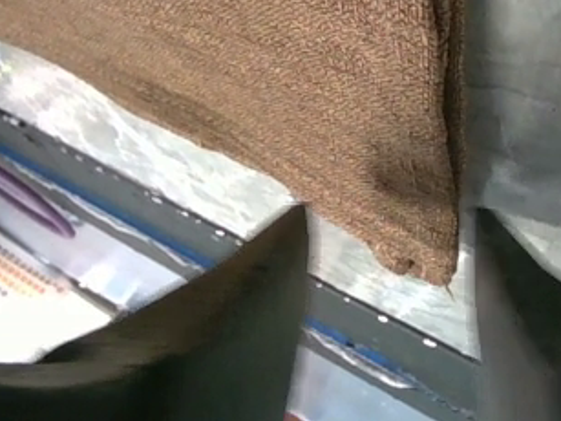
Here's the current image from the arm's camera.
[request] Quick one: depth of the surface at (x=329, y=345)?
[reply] 35.1 cm
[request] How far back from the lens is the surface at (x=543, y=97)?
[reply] 11.0 cm
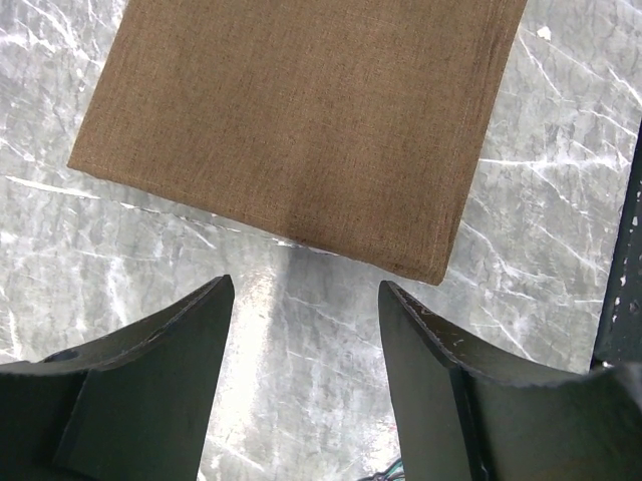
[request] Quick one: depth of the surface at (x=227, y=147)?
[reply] 24.3 cm
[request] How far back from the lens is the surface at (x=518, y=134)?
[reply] 25.1 cm
